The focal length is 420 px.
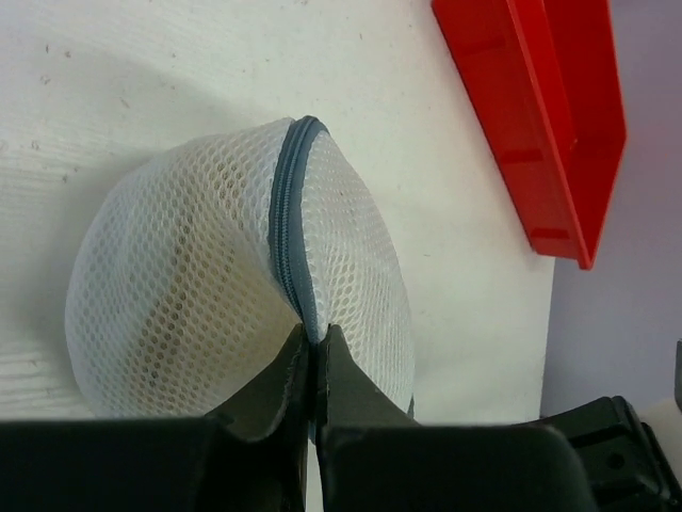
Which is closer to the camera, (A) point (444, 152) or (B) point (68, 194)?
(B) point (68, 194)

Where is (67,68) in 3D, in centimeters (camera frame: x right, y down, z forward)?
(-13.2, -9.0, 19.4)

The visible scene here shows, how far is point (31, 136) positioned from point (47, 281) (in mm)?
67

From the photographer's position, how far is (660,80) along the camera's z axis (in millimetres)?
664

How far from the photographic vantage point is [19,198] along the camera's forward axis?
0.606ft

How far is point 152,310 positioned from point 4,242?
92 millimetres

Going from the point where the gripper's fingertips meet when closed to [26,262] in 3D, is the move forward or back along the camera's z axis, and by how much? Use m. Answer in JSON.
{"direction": "forward", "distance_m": 0.040}

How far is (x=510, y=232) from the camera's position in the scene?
1.849ft

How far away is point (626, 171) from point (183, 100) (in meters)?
0.721

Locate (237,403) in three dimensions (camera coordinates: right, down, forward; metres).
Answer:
(-0.021, 0.028, 0.079)

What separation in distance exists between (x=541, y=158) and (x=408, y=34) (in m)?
0.205

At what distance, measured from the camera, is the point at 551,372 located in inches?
29.31

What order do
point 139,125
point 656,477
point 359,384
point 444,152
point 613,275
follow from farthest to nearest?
point 613,275 → point 444,152 → point 139,125 → point 656,477 → point 359,384

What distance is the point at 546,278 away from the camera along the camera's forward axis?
2.219 ft

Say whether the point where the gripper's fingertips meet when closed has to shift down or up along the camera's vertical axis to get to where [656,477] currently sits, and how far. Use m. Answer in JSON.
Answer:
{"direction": "down", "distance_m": 0.073}

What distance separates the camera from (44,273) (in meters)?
0.193

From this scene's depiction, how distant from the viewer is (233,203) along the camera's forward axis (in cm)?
14.3

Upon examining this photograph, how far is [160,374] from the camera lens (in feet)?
0.505

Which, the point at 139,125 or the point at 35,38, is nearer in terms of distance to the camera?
the point at 35,38

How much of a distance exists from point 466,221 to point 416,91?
16.0 centimetres

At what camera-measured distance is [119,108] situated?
0.692 feet

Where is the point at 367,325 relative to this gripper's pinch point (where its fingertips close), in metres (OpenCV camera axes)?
(0.016, 0.002, 0.021)

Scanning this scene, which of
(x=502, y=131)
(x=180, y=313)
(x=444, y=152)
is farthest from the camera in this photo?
(x=502, y=131)

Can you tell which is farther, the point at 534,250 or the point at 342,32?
the point at 534,250

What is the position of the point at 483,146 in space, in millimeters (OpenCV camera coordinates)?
(160, -133, 490)

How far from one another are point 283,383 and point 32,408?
0.176 m

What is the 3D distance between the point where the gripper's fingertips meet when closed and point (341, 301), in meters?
0.012
